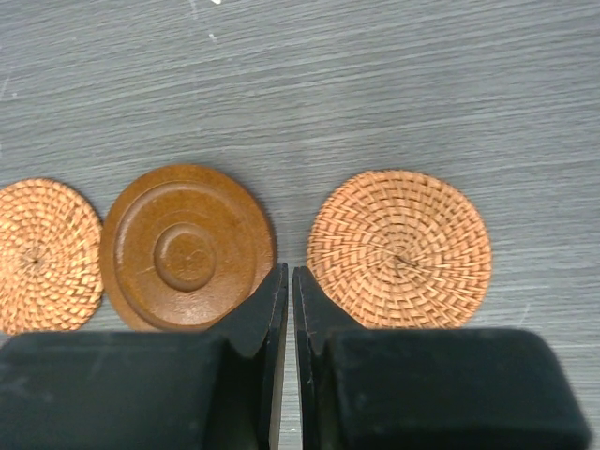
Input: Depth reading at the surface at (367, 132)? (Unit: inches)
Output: 8.3in
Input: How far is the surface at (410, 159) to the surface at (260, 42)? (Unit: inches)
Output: 4.5in
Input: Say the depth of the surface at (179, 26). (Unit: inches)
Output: 9.0in
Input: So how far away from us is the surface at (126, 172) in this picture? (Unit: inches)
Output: 9.2in
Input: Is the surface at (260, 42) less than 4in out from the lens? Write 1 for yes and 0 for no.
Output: 0
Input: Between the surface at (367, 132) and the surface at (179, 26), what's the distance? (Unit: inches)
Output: 5.4in
